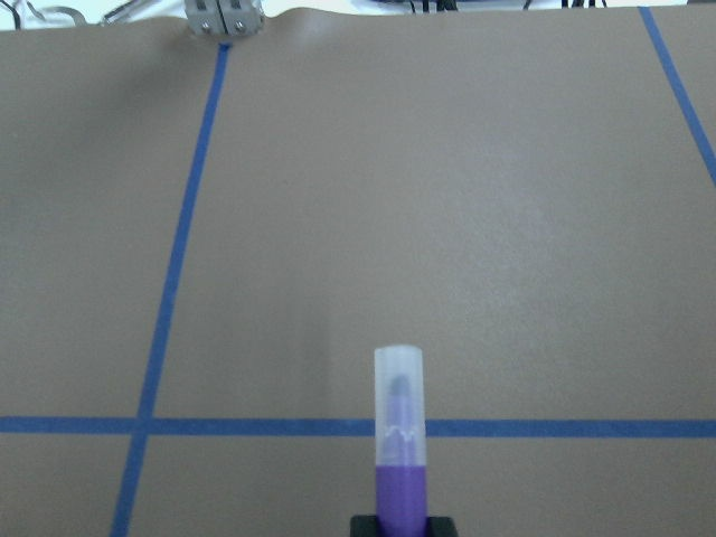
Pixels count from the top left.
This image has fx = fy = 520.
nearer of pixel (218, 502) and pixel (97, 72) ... Pixel (218, 502)
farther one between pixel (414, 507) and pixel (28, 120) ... Pixel (28, 120)
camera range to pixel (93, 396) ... 35.2 cm
